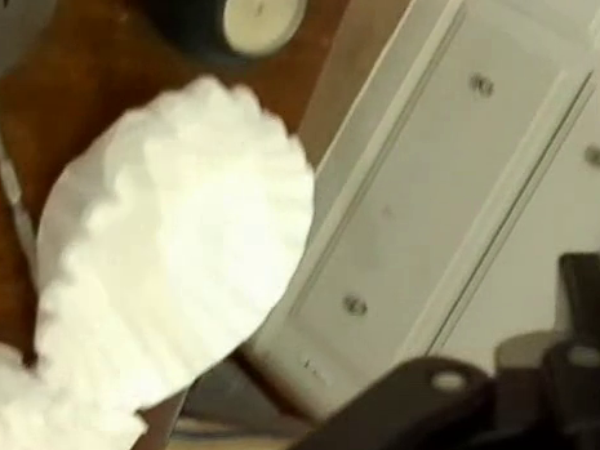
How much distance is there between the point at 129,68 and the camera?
1.436 feet

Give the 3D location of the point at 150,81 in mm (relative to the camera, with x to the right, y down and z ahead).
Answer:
(-66, -65, 448)

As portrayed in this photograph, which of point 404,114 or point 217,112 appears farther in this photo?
point 404,114

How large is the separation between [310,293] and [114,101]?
1.41 m

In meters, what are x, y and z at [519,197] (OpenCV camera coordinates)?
(0.375, -0.047, 1.589)

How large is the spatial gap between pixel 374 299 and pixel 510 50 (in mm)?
514

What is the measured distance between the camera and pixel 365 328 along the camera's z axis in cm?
175.3

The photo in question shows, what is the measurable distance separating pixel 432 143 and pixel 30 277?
4.248 ft

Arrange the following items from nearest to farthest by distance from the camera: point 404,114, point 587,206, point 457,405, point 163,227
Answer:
point 457,405
point 163,227
point 587,206
point 404,114

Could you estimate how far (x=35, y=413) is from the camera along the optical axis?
1.514ft

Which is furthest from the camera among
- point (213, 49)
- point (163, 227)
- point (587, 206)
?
point (587, 206)

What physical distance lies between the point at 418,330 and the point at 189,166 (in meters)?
1.30

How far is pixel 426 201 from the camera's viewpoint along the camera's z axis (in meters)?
1.70

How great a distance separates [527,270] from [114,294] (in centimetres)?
121.7

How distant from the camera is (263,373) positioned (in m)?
1.89

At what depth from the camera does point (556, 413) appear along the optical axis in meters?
0.11

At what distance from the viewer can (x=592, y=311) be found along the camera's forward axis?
0.14 m

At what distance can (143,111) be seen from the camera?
424 mm

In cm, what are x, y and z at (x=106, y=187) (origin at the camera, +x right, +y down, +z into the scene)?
(-7.9, -1.6, 42.0)

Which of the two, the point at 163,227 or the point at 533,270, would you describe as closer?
the point at 163,227

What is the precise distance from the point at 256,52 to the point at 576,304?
0.28 meters

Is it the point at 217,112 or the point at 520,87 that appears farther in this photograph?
the point at 520,87

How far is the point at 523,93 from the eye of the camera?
1602 millimetres
